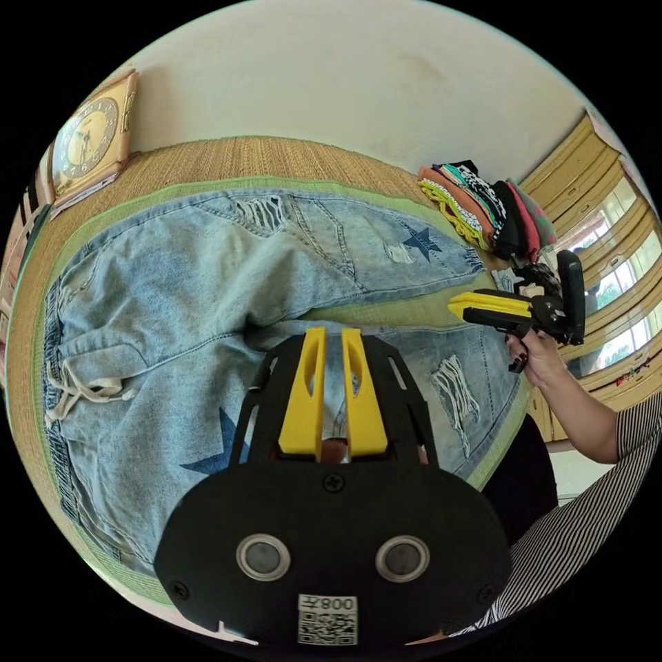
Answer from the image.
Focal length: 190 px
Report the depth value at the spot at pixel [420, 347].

Around 10.7 inches.

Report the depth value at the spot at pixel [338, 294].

Around 9.4 inches.

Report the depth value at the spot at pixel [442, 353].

Around 11.2 inches.

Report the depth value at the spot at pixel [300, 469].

Around 2.0 inches.

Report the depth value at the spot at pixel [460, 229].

Around 20.5 inches.

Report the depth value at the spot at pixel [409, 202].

Around 18.8 inches.

